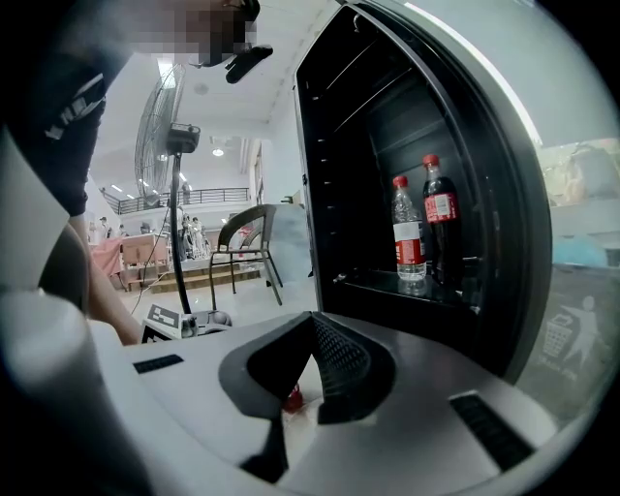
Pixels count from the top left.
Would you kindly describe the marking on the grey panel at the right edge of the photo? A figure putting litter in a bin
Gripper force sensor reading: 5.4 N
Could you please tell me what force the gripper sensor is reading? 5.4 N
Which is nearer to the camera, would you say: the surface at (203, 276) or the surface at (389, 204)? the surface at (389, 204)
Which one is deeper in the image, the surface at (235, 306) or the fridge shelf seen at (408, 290)? the surface at (235, 306)
Is the separation between the surface at (283, 163) and the camera under 100 cm? (Y/N) N
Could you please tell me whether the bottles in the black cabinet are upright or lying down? Upright
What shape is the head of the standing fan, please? Round
